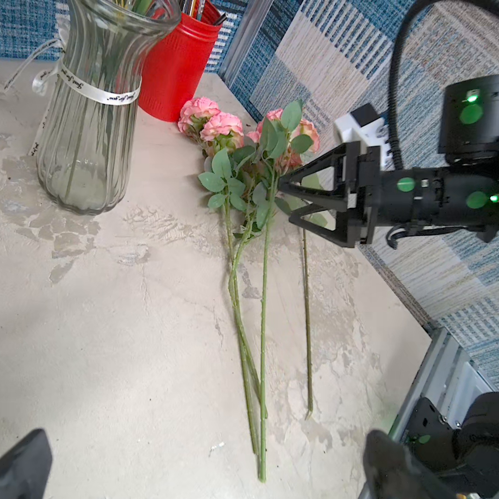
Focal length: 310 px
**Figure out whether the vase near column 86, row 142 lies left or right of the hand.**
Left.

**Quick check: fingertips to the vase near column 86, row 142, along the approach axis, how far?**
Roughly 26.2 cm.

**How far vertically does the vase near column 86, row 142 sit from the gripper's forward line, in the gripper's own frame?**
Up by 5.5 cm.

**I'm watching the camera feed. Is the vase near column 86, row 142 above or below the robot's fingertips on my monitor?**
Above.

